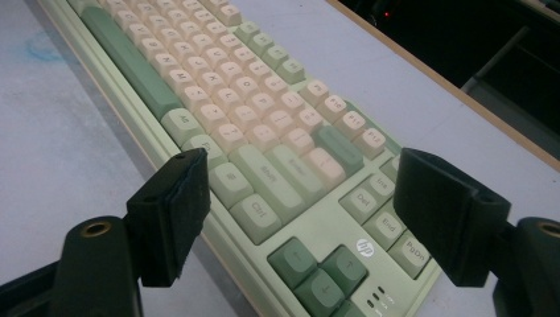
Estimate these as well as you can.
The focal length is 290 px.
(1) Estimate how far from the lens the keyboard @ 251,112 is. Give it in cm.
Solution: The depth is 18.8cm.
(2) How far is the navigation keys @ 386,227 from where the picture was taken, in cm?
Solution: Depth: 16.1cm.
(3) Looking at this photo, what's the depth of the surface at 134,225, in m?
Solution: Close to 0.066m.
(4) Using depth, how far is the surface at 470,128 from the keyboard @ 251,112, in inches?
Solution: ~11.6in
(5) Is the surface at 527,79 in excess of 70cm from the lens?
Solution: Yes.
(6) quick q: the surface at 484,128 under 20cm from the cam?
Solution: No.
